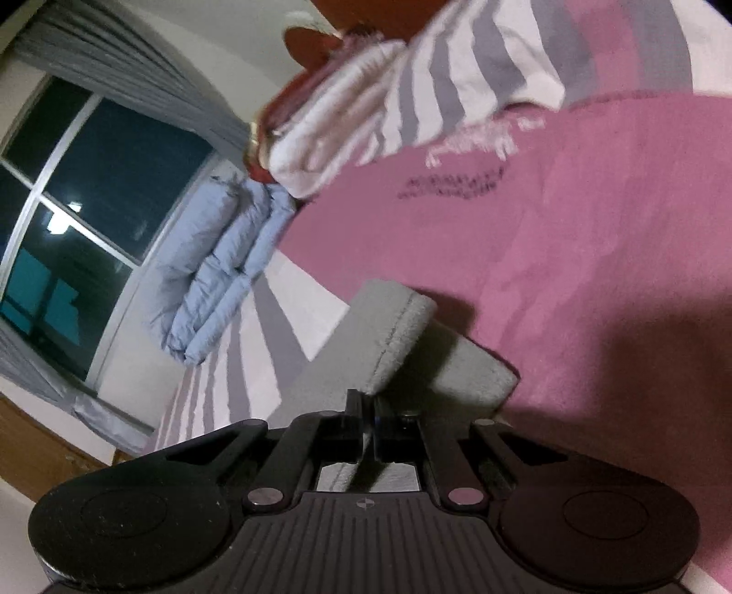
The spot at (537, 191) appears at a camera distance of 20 cm.
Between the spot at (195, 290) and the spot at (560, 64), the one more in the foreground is the spot at (560, 64).
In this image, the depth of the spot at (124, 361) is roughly 151 cm.
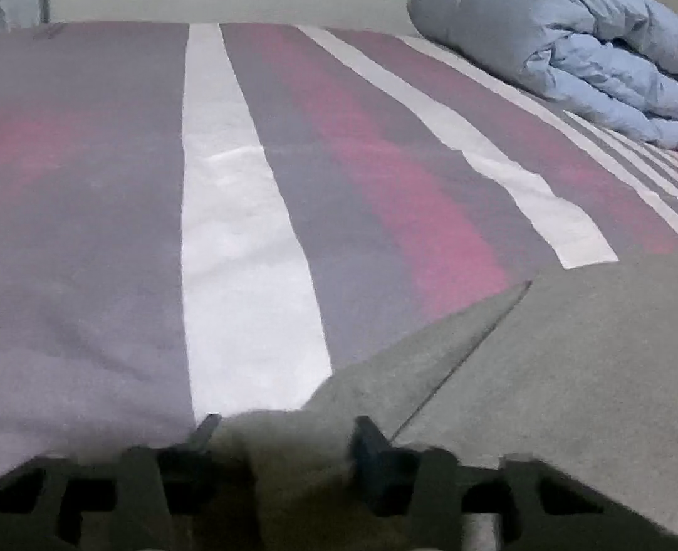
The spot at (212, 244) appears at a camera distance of 20 cm.
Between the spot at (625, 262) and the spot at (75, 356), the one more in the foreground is the spot at (75, 356).
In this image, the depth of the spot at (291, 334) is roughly 17 cm.
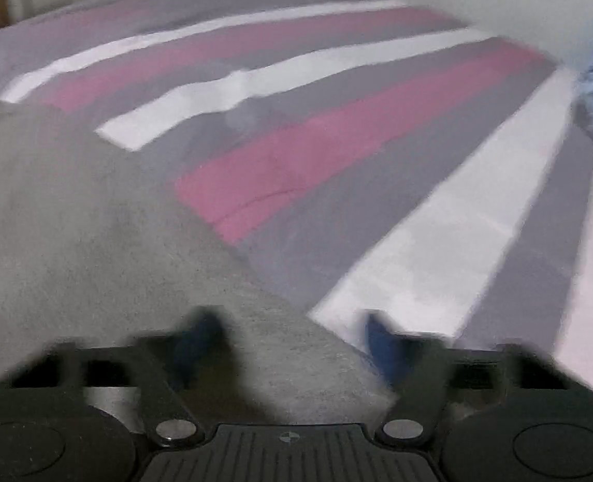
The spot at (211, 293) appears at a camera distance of 12 cm.
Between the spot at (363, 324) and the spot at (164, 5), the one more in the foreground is the spot at (363, 324).
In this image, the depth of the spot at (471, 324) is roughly 13 cm.
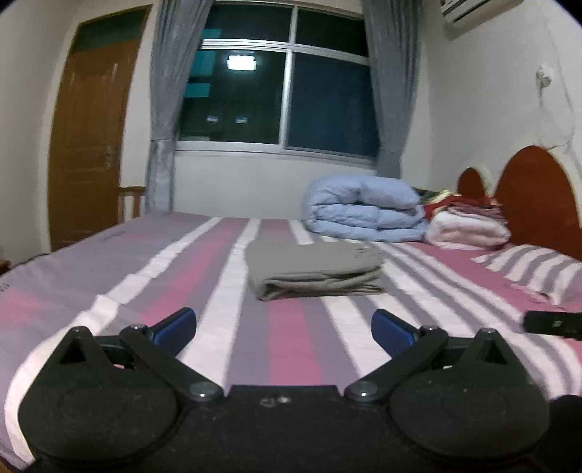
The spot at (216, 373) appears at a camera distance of 26 cm.
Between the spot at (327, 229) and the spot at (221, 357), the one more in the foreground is the spot at (221, 357).
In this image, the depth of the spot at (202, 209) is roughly 187 cm.
